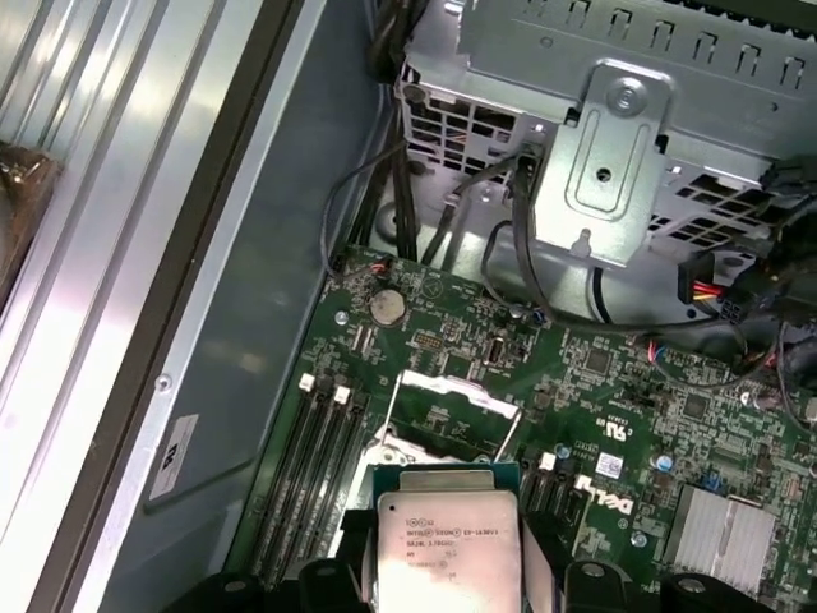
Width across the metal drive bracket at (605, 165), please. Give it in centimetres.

4.7

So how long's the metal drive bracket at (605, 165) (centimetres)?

8.5

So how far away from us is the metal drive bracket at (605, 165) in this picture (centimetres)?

21.3

